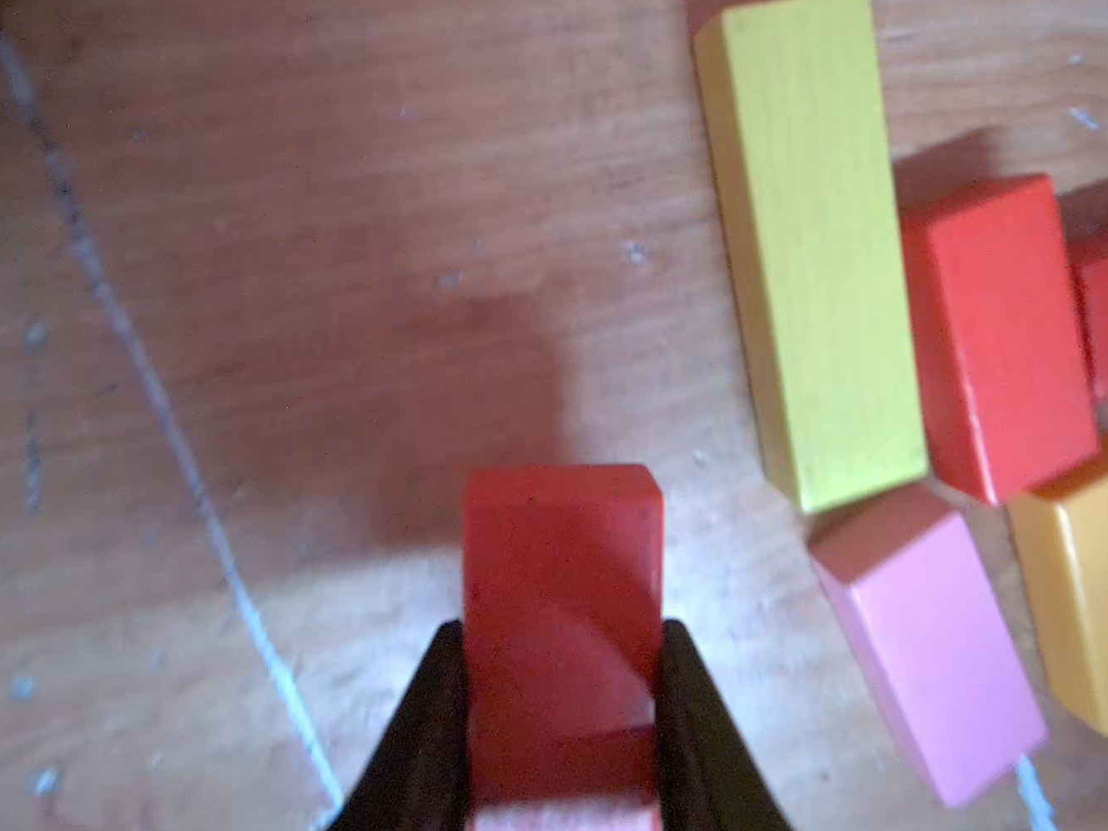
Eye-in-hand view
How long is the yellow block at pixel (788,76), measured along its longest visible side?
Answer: 0.087 m
